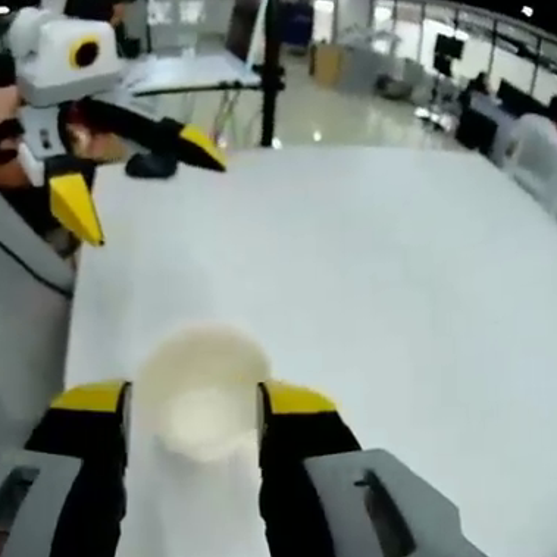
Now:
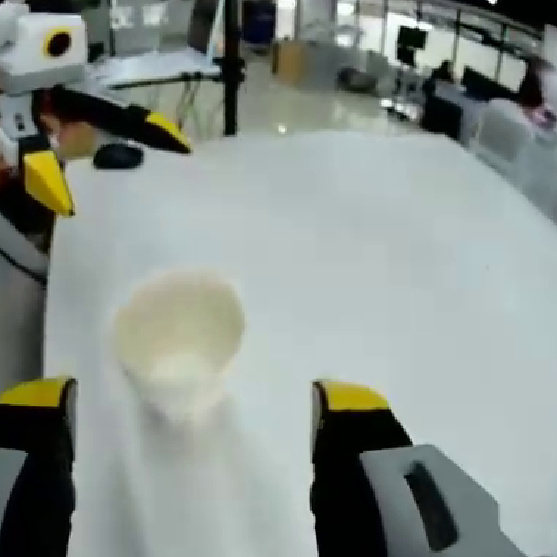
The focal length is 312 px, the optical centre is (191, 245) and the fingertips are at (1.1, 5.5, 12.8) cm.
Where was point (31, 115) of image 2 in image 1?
[57, 130]
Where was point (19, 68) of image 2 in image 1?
[44, 80]
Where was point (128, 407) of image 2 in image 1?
[150, 449]
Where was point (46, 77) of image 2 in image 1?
[73, 89]
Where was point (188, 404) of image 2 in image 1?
[211, 455]
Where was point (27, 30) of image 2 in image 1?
[51, 39]
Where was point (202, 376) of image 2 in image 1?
[223, 426]
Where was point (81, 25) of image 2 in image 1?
[110, 33]
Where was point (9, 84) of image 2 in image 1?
[33, 96]
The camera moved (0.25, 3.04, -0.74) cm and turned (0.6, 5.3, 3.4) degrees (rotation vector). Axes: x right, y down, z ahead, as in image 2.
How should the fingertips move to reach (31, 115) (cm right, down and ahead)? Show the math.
Match in image 1: (57, 130)
Lens distortion: too large to triangulate
Depth by eye ≈ 20.5 cm
Right of the camera ≈ -12.5 cm
Down from the camera ≈ -10.2 cm
From the fingertips = (right, down, depth) − fingertips = (-12.5, -10.2, 20.5) − (1.1, 5.5, 12.8) = (-13.6, -15.7, 7.7) cm
Between the fingers? no
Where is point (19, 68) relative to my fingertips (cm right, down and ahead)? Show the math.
Match in image 1: (44, 80)
Lens distortion: too large to triangulate
Depth by eye ≈ 18.7 cm
Right of the camera ≈ -13.4 cm
Down from the camera ≈ -13.8 cm
From the fingertips = (right, down, depth) − fingertips = (-13.4, -13.8, 18.7) − (1.1, 5.5, 12.8) = (-14.5, -19.3, 5.9) cm
Between the fingers? no
